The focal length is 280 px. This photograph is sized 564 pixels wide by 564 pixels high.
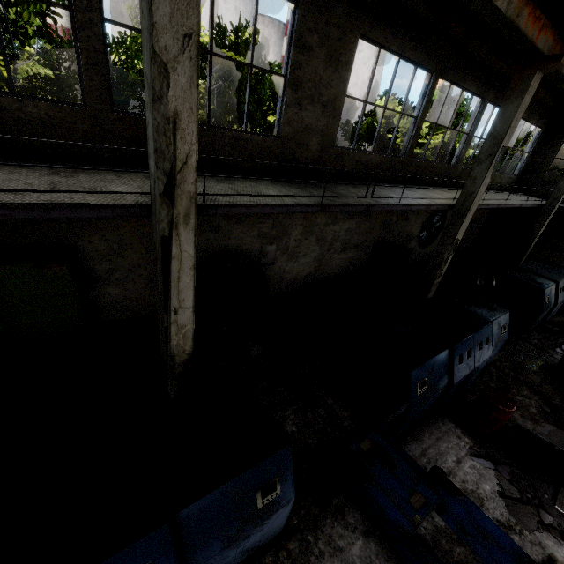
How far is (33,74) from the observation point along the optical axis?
8.86 m

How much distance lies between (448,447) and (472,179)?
737 cm

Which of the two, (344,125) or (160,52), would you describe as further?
(344,125)

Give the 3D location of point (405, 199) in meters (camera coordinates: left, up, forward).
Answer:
(-3.49, 2.32, 7.95)

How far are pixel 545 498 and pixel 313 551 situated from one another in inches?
182

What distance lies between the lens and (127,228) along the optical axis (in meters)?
6.21

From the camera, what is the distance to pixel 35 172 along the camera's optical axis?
14.0ft

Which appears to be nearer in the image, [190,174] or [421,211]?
[190,174]

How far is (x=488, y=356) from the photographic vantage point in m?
7.16

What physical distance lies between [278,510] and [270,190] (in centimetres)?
538

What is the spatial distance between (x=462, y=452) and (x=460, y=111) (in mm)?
29515

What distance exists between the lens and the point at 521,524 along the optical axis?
16.0 feet

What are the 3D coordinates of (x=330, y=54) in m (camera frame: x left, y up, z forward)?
(-1.18, 5.58, 6.90)

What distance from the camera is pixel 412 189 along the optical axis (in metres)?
10.2

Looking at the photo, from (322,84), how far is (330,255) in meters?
5.39

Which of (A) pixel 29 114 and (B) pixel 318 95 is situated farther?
(B) pixel 318 95

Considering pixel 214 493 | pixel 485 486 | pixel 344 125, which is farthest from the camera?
pixel 344 125

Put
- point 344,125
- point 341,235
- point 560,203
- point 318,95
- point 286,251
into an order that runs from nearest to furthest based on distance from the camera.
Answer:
point 318,95, point 286,251, point 341,235, point 560,203, point 344,125

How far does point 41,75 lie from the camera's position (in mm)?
9102

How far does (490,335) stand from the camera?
714 centimetres

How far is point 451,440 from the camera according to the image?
612 cm

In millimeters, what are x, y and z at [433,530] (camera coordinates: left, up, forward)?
(-2462, -4041, 4594)

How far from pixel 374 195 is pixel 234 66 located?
12.4 metres
